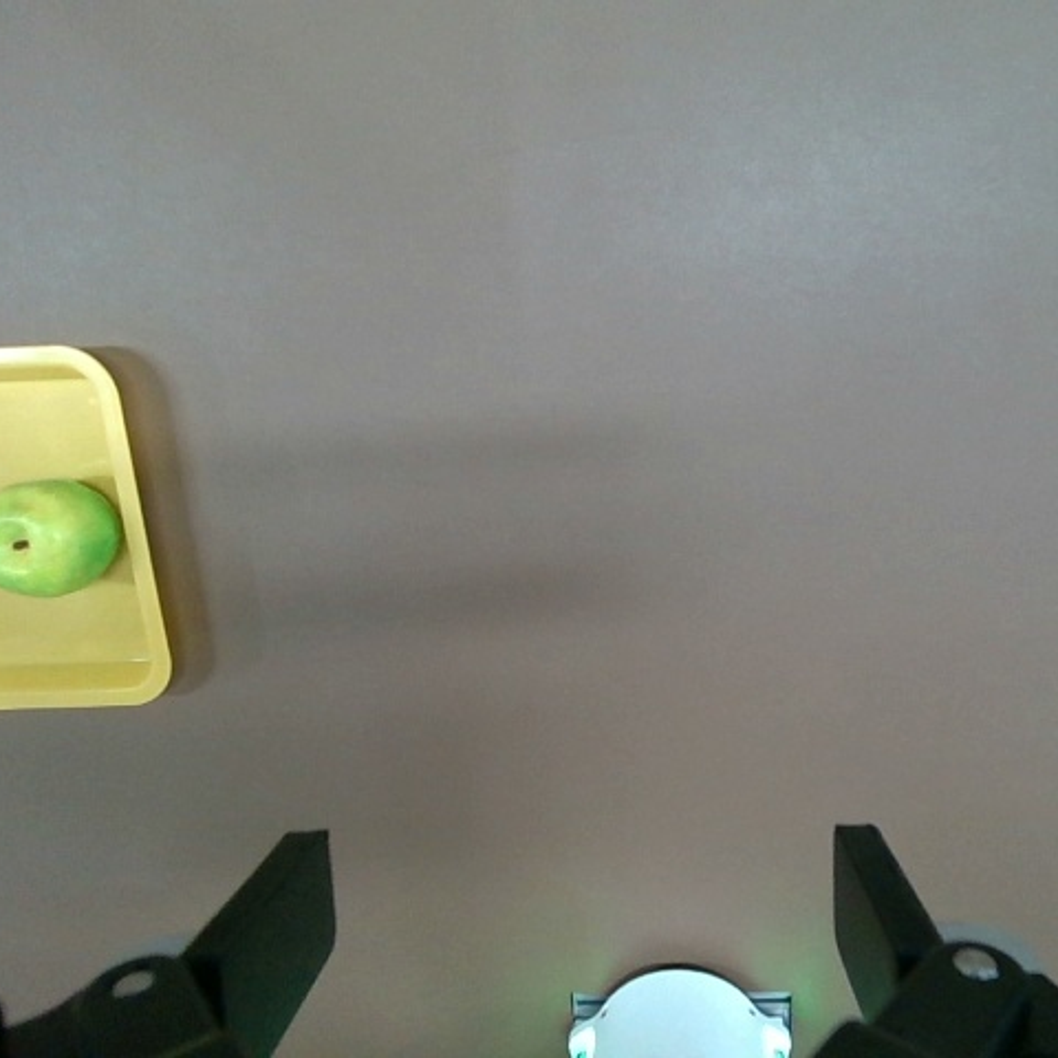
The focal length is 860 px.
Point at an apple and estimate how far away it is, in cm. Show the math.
Pixel: (45, 534)
Edges: (47, 481), (47, 598)
Size in the image = 598 − 481 = 117 px
Actual size ≈ 7.9 cm
Distance = focal length × actual size ÷ size in the image = 860 × 7.9 ÷ 117 = 58.1 cm
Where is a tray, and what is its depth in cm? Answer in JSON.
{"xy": [62, 660], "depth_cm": 65.1}
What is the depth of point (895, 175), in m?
0.549
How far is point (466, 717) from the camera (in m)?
0.658
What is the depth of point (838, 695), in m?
0.644
